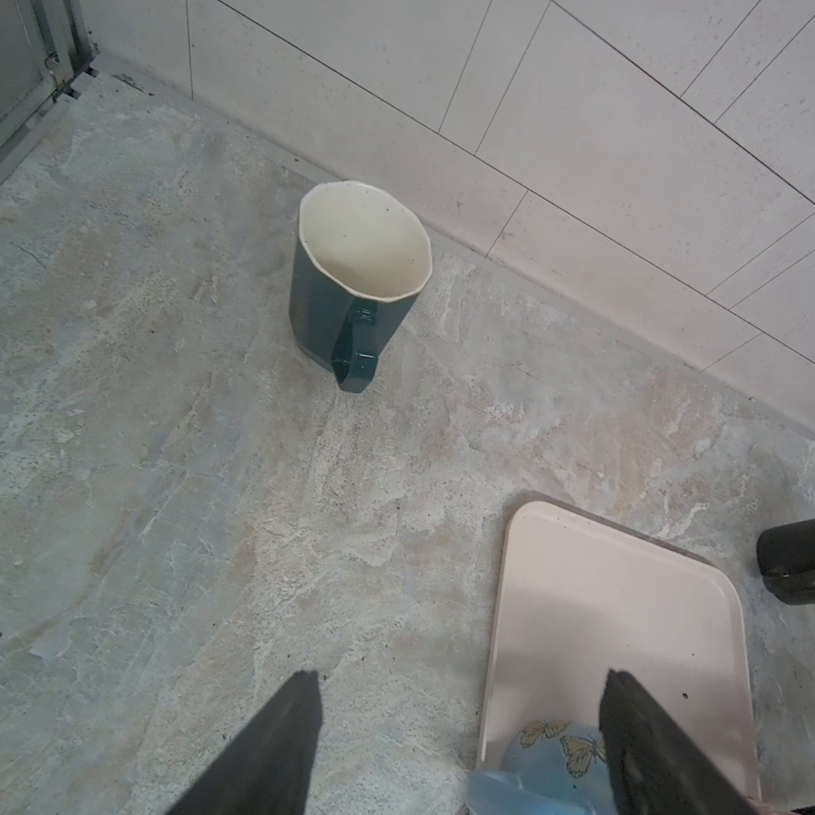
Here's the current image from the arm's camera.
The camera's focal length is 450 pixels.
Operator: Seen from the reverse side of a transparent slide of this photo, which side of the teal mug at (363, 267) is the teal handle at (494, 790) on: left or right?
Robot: left
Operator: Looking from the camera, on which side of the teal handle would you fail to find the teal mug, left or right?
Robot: right
